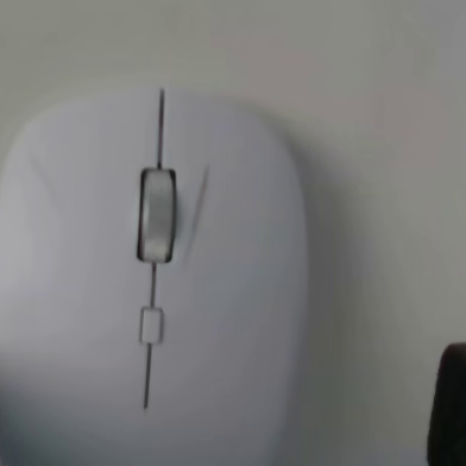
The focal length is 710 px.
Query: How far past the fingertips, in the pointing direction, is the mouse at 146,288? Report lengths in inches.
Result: 0.7 inches more.
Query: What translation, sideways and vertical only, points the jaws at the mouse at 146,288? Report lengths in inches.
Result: The move is 0.1 inches to the left and 0.2 inches up.
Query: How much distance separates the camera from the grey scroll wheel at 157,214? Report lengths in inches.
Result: Looks like 5.2 inches.
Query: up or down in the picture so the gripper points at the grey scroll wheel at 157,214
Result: It's up.
